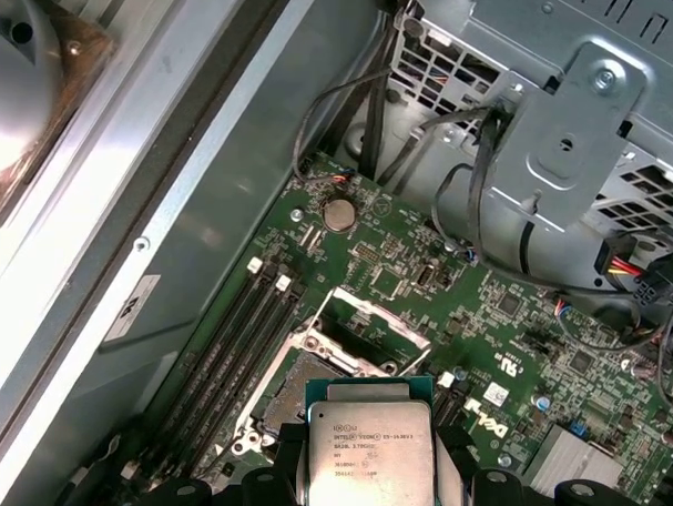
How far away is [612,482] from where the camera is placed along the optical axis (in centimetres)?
26.6

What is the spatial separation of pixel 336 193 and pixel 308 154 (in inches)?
1.22

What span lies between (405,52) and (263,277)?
0.16 meters

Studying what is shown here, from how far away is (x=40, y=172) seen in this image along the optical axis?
0.992 ft

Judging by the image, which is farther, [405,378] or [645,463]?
[645,463]

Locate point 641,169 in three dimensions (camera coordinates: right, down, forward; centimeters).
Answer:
(15.2, -4.2, 21.6)

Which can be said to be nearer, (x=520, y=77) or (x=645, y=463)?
(x=520, y=77)

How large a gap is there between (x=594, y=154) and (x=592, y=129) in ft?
0.04

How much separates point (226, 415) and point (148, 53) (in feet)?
0.83

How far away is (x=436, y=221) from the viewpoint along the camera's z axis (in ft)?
0.80

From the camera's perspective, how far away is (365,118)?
300 millimetres

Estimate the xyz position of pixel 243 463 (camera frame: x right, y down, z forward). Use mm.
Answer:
(-60, 135, 279)

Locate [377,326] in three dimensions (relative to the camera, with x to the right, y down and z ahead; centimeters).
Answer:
(2.6, 4.7, 28.1)

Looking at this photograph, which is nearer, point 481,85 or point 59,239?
point 481,85

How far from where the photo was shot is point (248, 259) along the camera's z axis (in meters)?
0.28

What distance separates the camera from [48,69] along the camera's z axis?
291 mm

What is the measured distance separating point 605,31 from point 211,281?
24.0cm

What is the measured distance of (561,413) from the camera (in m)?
0.28

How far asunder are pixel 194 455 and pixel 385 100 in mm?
263

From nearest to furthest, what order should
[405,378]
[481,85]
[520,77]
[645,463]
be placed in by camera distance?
[405,378]
[520,77]
[481,85]
[645,463]

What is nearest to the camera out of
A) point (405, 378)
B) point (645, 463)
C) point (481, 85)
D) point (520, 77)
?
point (405, 378)

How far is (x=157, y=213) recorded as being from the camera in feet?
0.45

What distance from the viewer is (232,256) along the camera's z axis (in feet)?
0.91
